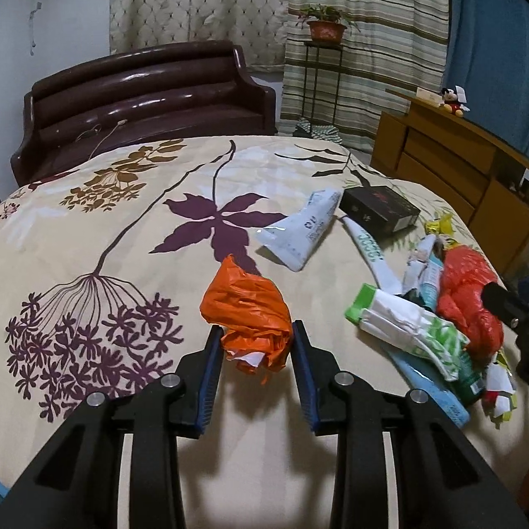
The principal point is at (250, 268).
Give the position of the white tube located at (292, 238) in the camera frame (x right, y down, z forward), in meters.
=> (0.029, -0.024, 0.199)
